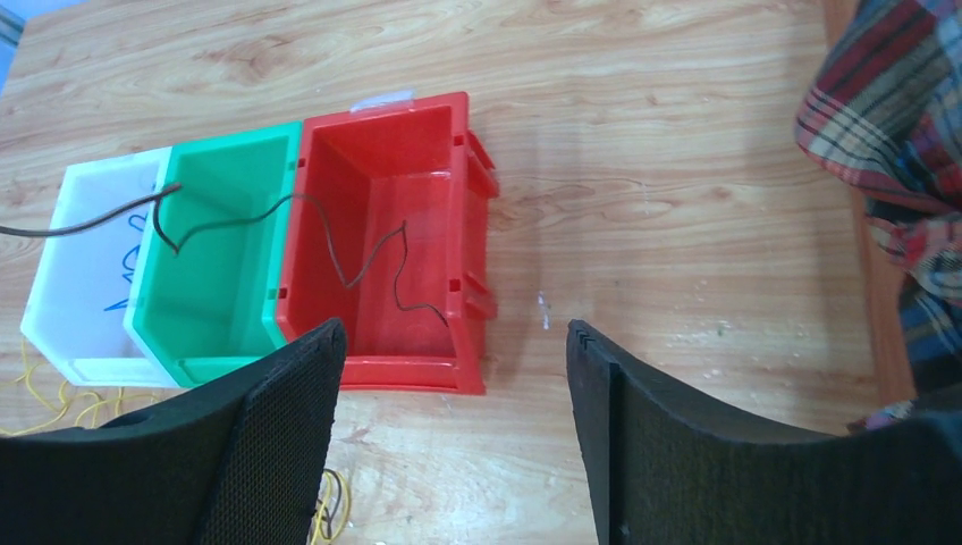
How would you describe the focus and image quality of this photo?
The image is a little soft and hazy, but the main objects are still easy to make out.
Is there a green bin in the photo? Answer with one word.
Yes
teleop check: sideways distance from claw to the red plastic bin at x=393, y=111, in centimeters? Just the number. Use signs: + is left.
4.8
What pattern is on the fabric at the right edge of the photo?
It has a plaid pattern with crossing bands that include red, blue and grey.
